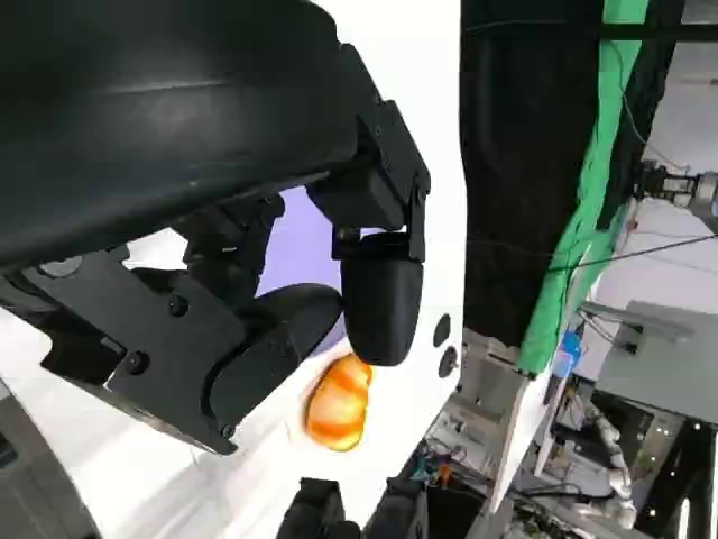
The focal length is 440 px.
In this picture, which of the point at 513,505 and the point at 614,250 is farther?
the point at 513,505

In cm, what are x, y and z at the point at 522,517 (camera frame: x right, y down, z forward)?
(65.0, 102.0, 181.0)

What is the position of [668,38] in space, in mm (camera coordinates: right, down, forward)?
(454, -350, 655)

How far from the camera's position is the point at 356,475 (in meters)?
0.54

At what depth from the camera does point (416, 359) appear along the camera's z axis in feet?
1.98

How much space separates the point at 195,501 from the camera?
1.098 ft

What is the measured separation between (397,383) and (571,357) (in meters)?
0.74

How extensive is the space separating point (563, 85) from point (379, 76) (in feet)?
1.70

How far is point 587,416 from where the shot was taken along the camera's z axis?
172.1cm

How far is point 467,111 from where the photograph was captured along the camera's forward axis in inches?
33.28

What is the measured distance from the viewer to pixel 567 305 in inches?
37.07

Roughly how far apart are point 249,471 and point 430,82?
423 millimetres

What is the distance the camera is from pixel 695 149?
1.51 metres

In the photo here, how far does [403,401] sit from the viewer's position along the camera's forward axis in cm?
60.0

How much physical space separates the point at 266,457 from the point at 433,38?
0.45 m

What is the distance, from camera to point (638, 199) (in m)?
1.12

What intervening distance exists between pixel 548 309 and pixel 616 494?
3.536ft

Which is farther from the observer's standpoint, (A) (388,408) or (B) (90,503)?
(A) (388,408)

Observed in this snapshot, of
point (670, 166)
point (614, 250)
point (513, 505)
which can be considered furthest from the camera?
point (513, 505)

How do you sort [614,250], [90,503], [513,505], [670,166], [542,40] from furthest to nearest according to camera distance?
[513,505] → [614,250] → [670,166] → [542,40] → [90,503]

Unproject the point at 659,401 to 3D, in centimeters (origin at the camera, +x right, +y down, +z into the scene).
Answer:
(70.8, 31.5, 105.3)

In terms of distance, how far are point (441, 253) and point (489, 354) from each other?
0.46 meters
